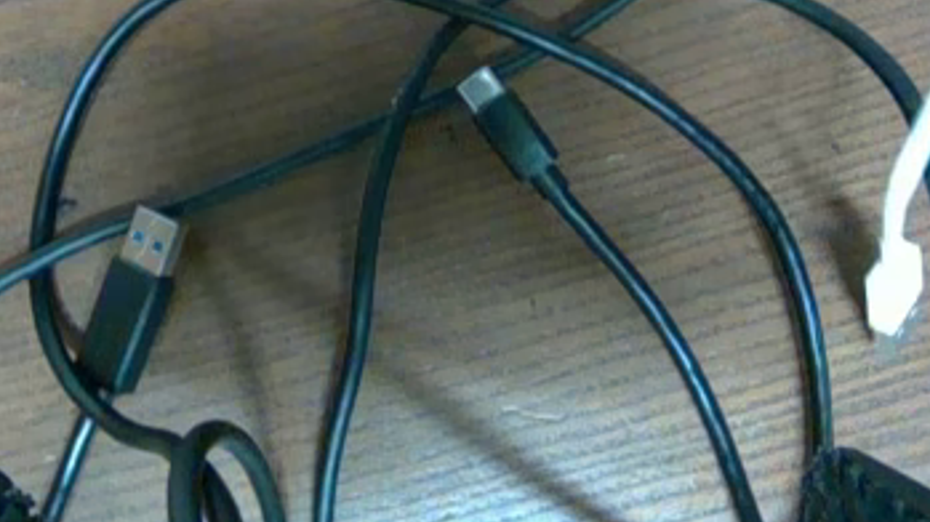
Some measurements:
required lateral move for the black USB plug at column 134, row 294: left
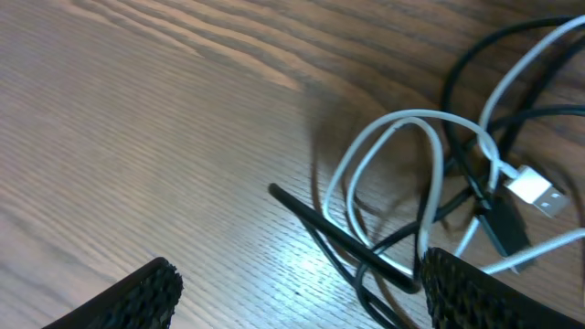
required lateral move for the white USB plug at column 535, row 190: right
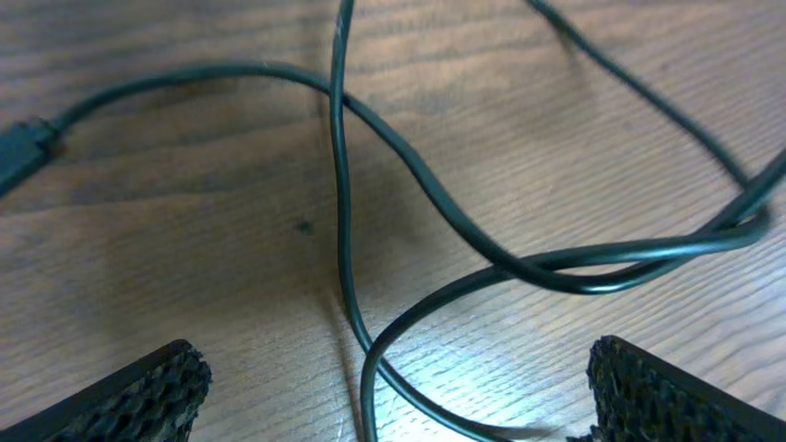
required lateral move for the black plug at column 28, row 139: left
